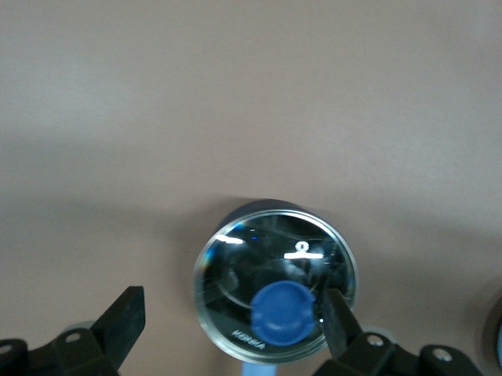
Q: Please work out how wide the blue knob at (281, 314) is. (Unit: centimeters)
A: I'd put it at 5.5cm.
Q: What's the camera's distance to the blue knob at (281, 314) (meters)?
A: Roughly 0.271m.
